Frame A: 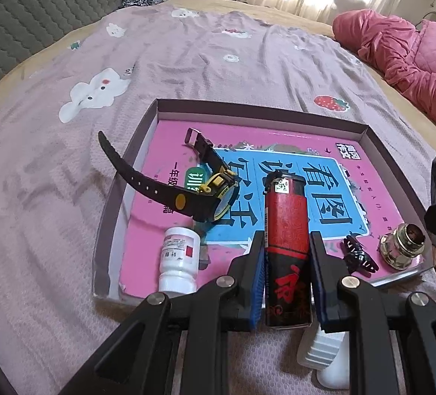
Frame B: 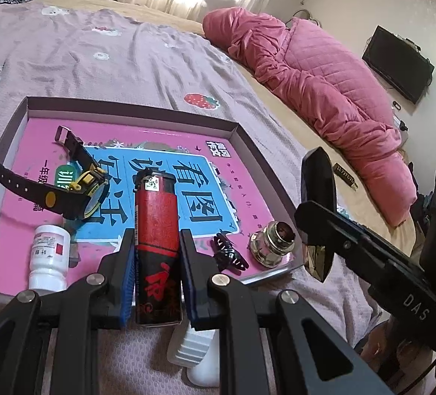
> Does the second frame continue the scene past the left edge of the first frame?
no
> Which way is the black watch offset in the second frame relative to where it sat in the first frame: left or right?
left
